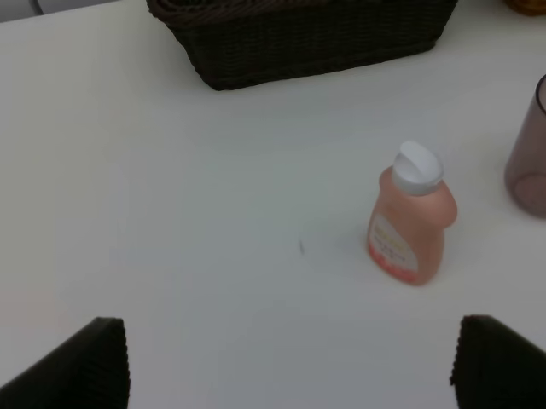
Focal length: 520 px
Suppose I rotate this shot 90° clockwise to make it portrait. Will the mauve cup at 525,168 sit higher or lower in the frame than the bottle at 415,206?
Lower.

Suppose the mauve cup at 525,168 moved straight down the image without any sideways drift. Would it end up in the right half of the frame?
Yes.

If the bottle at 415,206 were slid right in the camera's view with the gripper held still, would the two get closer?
No.

